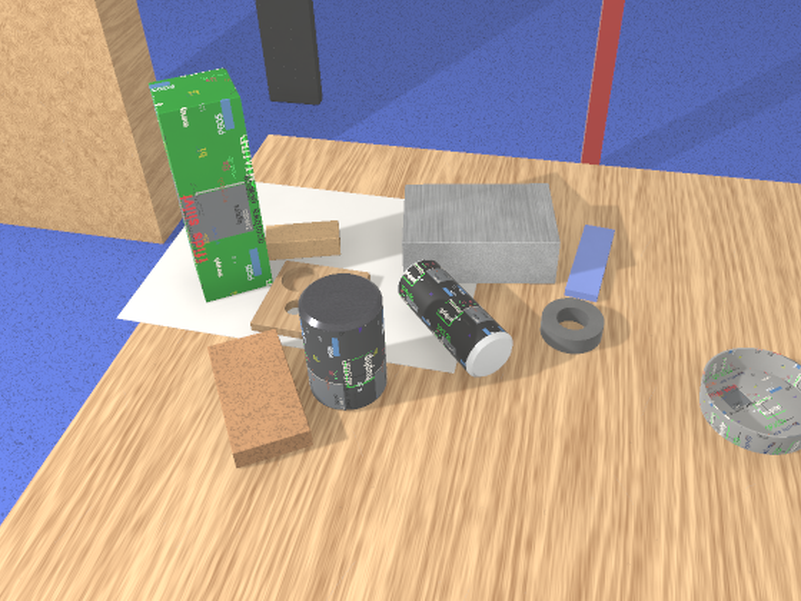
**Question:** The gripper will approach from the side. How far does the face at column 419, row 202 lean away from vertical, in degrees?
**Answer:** Roughly 90°.

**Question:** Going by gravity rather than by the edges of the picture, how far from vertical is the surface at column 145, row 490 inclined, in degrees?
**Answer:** Roughly 90°.

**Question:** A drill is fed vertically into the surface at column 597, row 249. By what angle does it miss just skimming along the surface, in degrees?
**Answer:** Roughly 90°.

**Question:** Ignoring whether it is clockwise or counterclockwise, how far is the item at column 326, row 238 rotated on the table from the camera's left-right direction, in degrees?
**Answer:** Roughly 5°.

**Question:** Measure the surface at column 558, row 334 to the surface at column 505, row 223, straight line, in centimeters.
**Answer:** Roughly 14 cm.

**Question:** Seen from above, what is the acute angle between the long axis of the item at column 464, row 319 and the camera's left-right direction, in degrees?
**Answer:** Roughly 59°.

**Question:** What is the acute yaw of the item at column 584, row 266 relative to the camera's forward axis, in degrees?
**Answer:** Roughly 22°.

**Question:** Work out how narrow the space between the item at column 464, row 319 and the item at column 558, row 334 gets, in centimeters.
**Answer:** Roughly 5 cm.

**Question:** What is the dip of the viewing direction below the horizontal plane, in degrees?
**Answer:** Roughly 43°.

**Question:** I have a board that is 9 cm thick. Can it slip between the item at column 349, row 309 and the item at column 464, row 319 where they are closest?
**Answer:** No.

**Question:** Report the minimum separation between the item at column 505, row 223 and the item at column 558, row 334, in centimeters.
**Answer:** Roughly 4 cm.

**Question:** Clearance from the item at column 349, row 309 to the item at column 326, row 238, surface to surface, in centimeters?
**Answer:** Roughly 16 cm.

